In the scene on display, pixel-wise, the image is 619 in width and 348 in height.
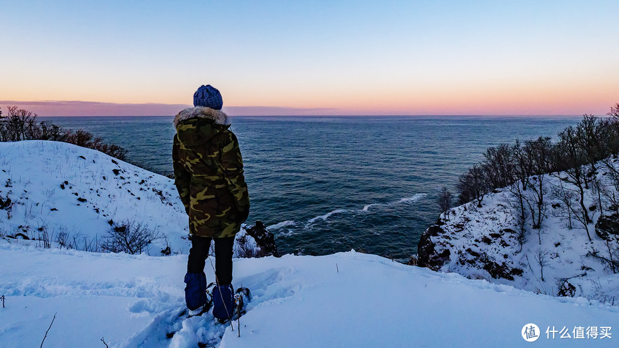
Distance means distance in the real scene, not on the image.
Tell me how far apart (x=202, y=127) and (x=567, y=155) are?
145 ft

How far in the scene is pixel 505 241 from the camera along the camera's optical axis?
82.9 ft

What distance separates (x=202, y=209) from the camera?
297 centimetres

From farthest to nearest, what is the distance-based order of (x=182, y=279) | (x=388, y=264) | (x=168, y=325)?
(x=388, y=264), (x=182, y=279), (x=168, y=325)

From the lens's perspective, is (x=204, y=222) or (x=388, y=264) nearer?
(x=204, y=222)

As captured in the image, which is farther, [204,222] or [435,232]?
[435,232]

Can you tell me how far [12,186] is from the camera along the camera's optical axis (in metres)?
11.6

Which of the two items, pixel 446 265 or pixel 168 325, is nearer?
pixel 168 325

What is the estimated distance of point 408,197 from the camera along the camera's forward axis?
118 feet

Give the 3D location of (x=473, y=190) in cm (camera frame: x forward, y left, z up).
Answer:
(3575, -2217, -229)

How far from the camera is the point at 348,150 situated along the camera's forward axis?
74250 millimetres

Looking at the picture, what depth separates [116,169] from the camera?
60.0 ft

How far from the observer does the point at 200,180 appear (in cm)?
297

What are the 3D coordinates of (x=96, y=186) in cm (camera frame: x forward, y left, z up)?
(1540, 1243, -75)

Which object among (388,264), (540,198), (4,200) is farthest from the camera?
(540,198)

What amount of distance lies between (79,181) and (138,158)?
149 feet

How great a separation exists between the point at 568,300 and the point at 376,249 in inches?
830

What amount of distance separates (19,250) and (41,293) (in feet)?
8.39

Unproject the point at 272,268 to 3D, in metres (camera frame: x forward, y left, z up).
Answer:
(4.23, 0.59, -1.51)

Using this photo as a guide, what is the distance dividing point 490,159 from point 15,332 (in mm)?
46471

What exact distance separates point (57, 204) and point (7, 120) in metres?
43.6

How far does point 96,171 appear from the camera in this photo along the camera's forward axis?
55.7 ft

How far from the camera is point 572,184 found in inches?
1134
